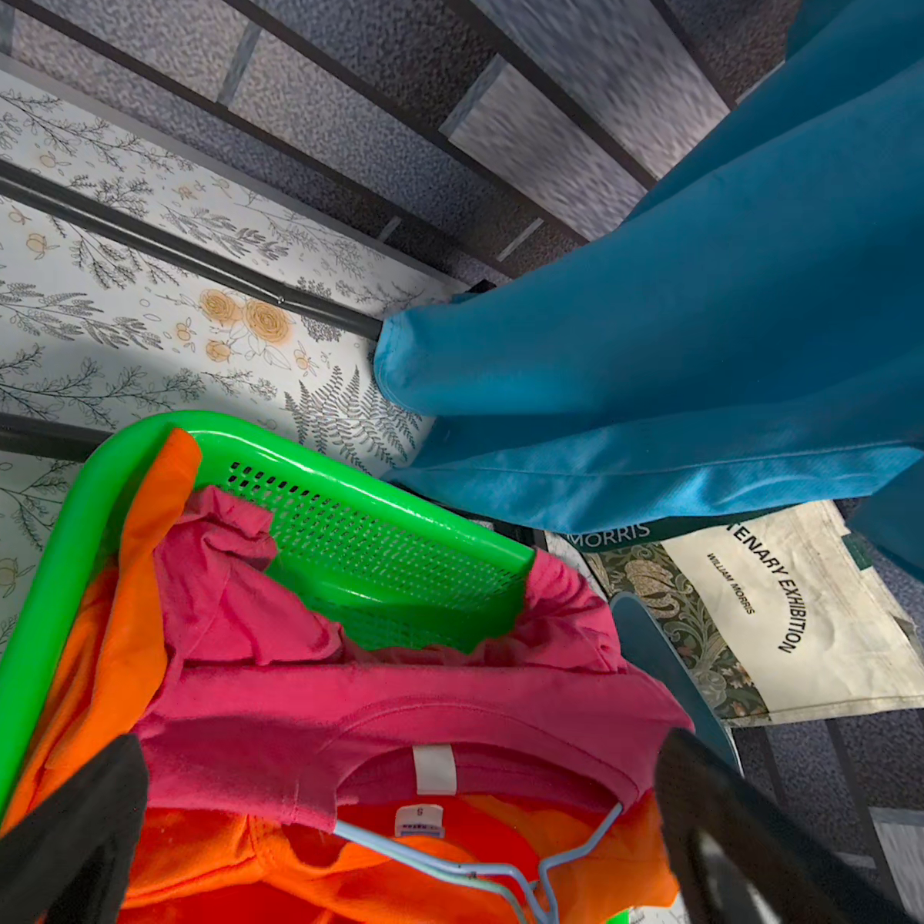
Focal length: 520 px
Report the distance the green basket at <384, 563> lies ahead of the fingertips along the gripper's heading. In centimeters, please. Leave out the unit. 23.9
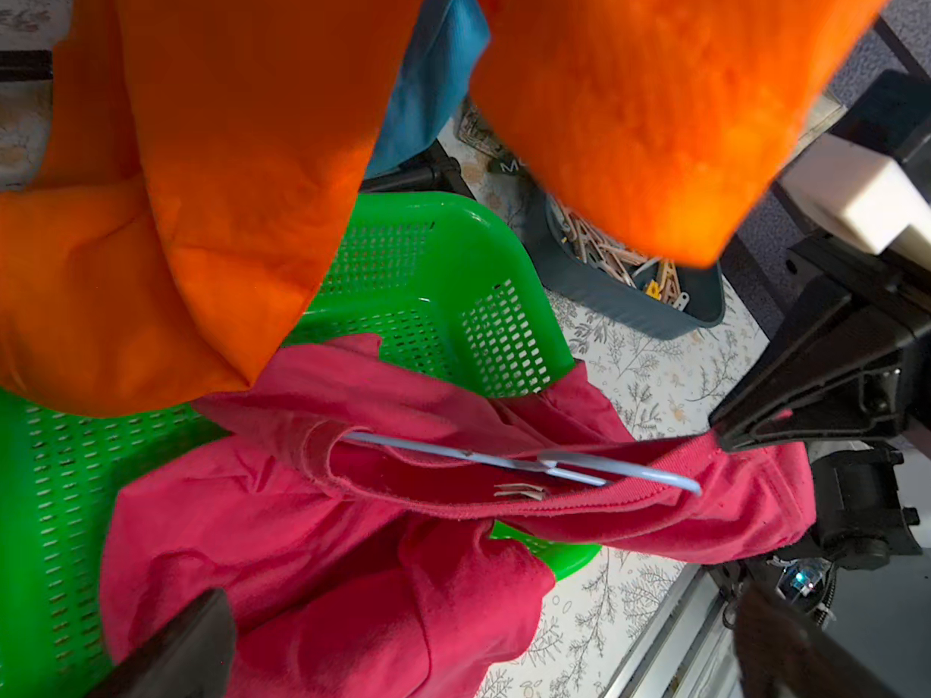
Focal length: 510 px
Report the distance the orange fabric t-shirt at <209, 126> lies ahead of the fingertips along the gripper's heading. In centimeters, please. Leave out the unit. 11.2
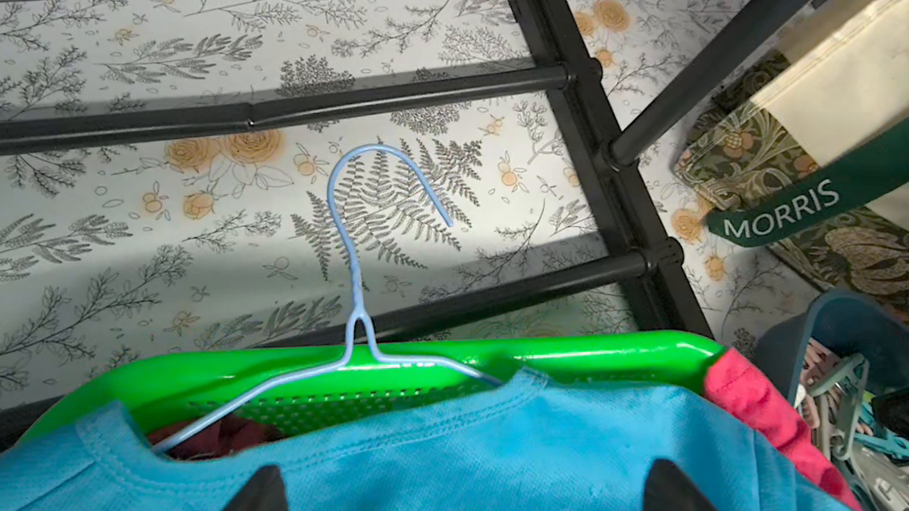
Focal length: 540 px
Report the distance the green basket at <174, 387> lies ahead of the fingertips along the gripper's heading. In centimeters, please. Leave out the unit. 10.4
